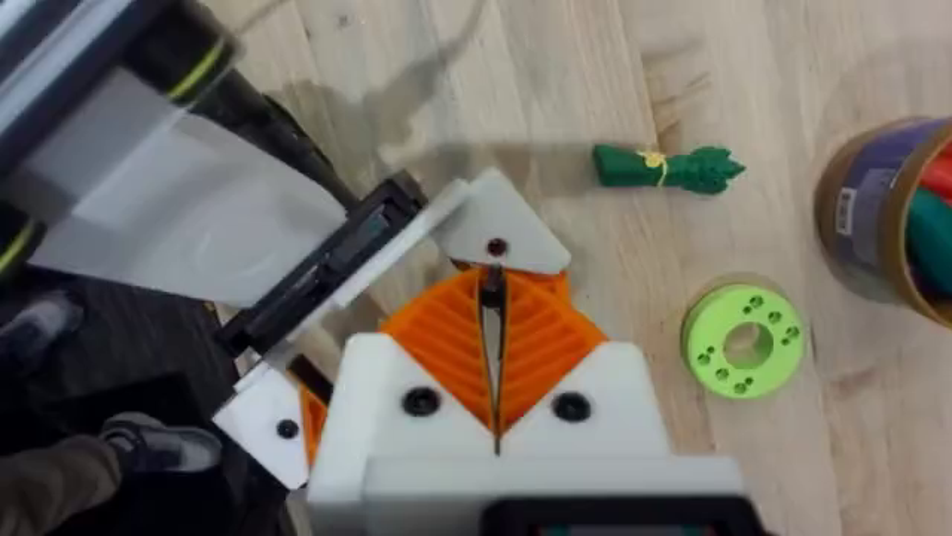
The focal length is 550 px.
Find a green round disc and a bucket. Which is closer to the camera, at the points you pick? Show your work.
Green round disc: pixel (741, 329), depth ≈ 42.6 cm
Bucket: pixel (870, 179), depth ≈ 34.8 cm
Comparison: 34.8 < 42.6
Closer: bucket
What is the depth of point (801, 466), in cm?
44.9
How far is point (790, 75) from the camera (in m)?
0.40
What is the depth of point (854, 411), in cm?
44.1
